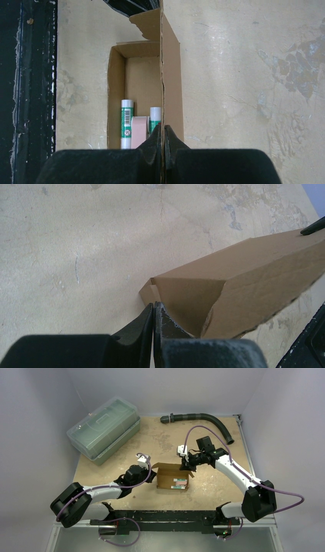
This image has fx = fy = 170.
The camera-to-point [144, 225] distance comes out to 231 mm.
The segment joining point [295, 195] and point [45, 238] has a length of 588 mm.
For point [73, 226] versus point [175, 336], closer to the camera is point [175, 336].
